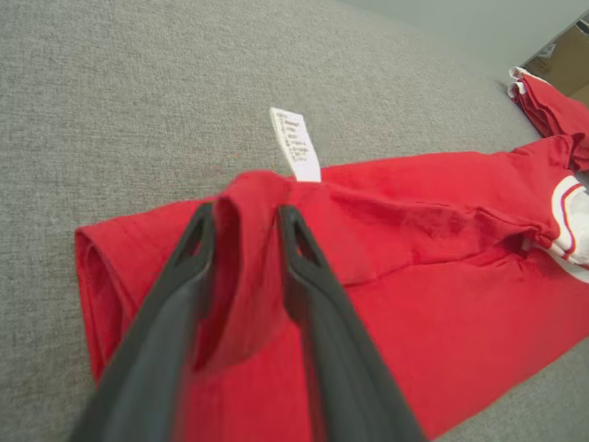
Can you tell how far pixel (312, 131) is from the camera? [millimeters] Roughly 220 millimeters
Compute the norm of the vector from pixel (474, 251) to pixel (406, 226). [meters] Roughly 0.061 meters
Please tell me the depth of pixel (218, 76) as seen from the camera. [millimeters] Roughly 199 millimeters
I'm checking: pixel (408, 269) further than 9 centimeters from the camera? Yes
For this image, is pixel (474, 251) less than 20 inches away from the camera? Yes
